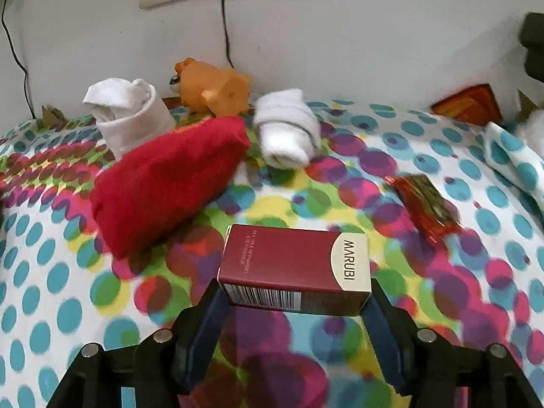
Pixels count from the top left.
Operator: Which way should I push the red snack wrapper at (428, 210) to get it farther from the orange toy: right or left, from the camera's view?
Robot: right
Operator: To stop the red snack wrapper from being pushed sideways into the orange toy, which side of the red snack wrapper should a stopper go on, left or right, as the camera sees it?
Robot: left
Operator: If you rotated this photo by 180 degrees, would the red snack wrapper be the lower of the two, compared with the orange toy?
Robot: no
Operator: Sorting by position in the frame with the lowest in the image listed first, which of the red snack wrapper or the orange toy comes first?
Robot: the red snack wrapper
